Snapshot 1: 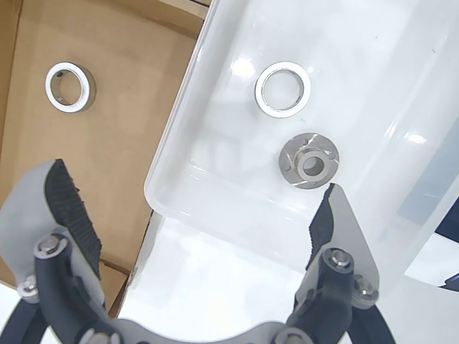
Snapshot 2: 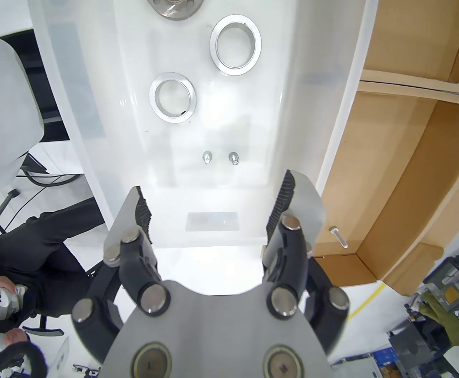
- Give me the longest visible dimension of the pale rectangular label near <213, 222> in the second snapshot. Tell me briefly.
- It's 0.060 m long.
